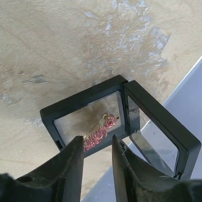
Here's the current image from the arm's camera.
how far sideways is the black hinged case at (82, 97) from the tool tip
Left by 1.1cm.

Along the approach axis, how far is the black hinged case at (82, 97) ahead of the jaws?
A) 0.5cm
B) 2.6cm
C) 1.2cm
B)

